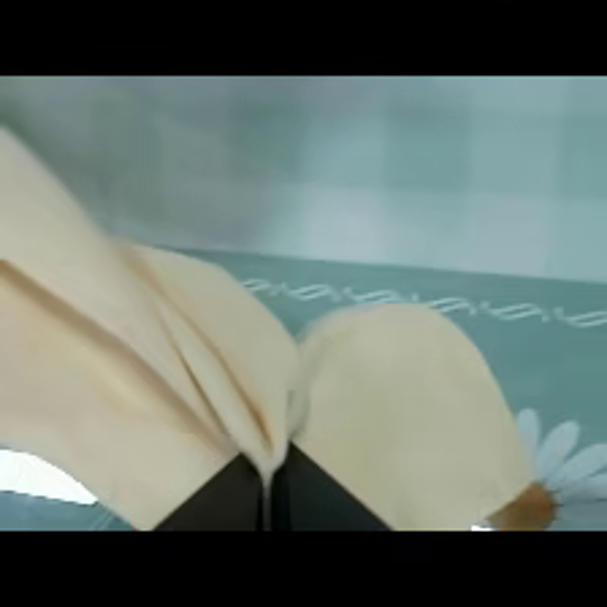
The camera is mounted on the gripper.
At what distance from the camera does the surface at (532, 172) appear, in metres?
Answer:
Around 0.299 m
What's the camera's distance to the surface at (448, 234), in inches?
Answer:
Around 12.5 in
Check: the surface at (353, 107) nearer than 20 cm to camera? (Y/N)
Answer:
N
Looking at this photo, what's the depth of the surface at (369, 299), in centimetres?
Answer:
Around 33.8 cm
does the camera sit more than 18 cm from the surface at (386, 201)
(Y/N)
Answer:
Y
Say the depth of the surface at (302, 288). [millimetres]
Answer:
Around 346 mm
